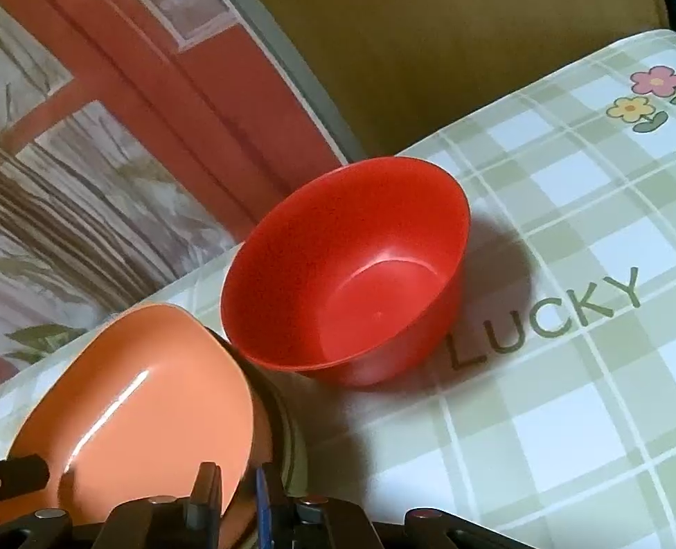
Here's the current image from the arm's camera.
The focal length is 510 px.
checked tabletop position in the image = column 609, row 392
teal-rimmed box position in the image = no teal-rimmed box visible
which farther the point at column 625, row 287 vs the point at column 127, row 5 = point at column 127, row 5
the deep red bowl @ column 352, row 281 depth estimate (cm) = 27.0
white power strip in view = no
